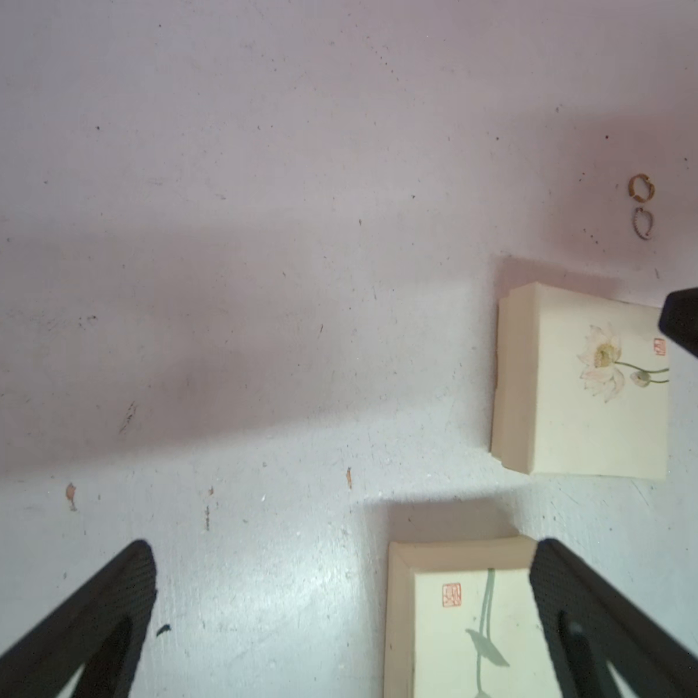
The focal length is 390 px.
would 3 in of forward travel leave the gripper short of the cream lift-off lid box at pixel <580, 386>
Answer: yes
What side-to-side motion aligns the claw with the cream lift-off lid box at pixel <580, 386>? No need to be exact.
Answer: For the cream lift-off lid box at pixel <580, 386>: 12 cm to the right.
